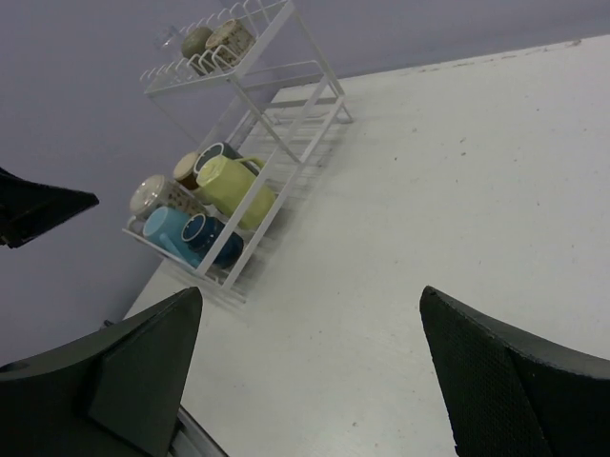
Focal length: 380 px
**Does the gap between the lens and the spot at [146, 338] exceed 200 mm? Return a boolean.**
False

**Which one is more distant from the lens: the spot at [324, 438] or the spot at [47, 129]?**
The spot at [47, 129].

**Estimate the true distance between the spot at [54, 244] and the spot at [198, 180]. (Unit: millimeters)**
Roughly 365 mm.

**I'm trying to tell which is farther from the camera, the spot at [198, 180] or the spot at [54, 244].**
The spot at [54, 244].

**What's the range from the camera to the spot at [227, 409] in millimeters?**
Roughly 505 mm.

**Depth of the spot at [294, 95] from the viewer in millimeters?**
Roughly 890 mm.

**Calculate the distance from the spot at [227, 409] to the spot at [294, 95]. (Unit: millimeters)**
Roughly 690 mm.

